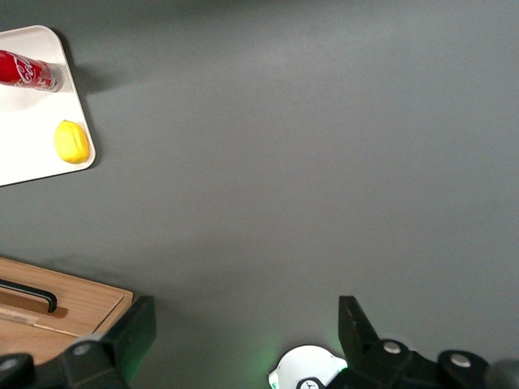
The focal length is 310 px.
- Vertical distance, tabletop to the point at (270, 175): 0.0 centimeters
